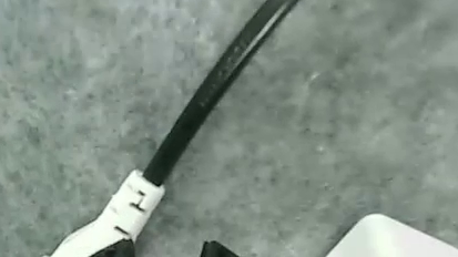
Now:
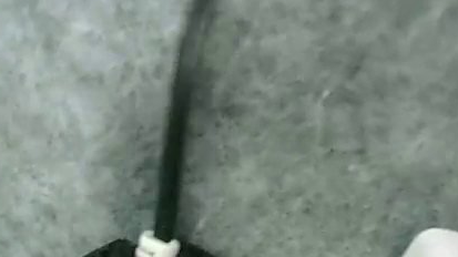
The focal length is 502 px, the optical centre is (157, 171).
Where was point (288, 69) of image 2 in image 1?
[287, 46]
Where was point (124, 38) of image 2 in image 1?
out of view
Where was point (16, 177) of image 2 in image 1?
[9, 95]
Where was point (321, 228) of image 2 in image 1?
[280, 199]
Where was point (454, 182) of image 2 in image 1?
[401, 178]
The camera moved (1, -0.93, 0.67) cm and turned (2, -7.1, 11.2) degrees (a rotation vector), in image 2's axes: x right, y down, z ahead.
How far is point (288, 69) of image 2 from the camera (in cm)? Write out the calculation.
In image 1: (287, 46)
Lens distortion: small
Corrected for the turn = (287, 46) rotated by (-2, 7.1, -11.2) degrees = (328, 30)
Parallax in x = 328 - 288 = 40 px
Pixels from centre = 328 - 157 = 171 px
Depth = (focal length * move right - pixels from centre * move ahead) / parallax = (502 * 1 - 171 * 0.67) / 40 = (502 - 114.57) / 40 = 387.43 / 40 = 9.7 cm
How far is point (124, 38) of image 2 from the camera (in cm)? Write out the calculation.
In image 1: out of view, so can't triangulate
Depth: about 10.1 cm
